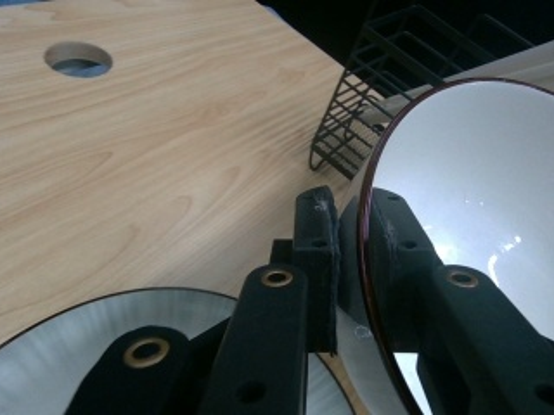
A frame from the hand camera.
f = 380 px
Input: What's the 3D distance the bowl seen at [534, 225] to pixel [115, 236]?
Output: It's about 23.6 centimetres.
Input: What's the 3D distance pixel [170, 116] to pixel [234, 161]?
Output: It's about 6.7 centimetres.
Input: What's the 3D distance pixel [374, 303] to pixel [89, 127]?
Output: It's about 27.7 centimetres.
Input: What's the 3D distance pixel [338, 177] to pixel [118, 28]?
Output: It's about 25.4 centimetres.
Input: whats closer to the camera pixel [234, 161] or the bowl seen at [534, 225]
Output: It's the bowl seen at [534, 225].
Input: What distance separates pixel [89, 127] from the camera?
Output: The camera is 29.0 centimetres from pixel [89, 127].
